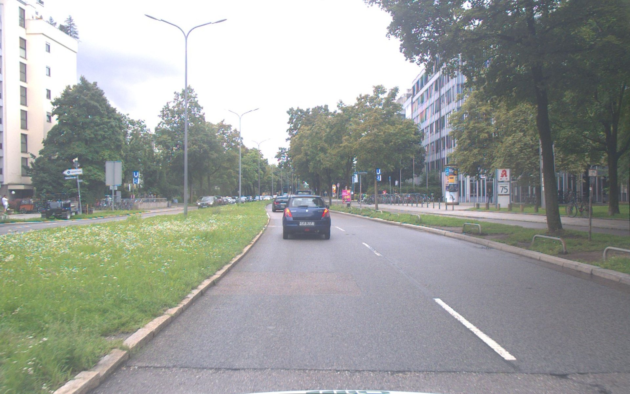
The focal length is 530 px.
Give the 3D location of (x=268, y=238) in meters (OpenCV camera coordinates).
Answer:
(-1.82, 1.49, 18.54)

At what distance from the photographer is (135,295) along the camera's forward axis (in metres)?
6.80

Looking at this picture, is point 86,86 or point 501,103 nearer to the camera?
point 501,103

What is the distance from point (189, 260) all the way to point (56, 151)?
60.1 metres

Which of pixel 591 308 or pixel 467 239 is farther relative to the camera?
pixel 467 239

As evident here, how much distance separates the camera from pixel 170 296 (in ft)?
22.8

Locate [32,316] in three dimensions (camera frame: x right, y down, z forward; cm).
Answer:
(-318, 129, 587)

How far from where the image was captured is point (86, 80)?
63.1 metres

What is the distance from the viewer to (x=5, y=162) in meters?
62.4

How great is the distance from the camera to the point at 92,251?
11343mm

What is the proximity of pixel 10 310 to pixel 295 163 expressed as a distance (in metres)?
74.1

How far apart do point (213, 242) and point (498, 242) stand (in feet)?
27.4

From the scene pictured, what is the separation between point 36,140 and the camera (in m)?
67.0

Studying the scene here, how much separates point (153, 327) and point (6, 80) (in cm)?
6849

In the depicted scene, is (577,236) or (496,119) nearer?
(577,236)

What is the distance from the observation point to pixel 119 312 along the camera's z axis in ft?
19.8

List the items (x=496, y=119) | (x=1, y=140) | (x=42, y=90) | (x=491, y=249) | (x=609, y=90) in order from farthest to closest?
1. (x=42, y=90)
2. (x=1, y=140)
3. (x=496, y=119)
4. (x=609, y=90)
5. (x=491, y=249)

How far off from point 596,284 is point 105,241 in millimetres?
11094

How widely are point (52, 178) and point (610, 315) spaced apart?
6484 centimetres

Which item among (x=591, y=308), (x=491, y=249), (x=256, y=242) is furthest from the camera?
(x=256, y=242)

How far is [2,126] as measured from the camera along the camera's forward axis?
6192 centimetres

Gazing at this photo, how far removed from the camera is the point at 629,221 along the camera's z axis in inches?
848

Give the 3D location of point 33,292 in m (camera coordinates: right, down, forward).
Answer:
(-3.62, 1.19, 6.70)
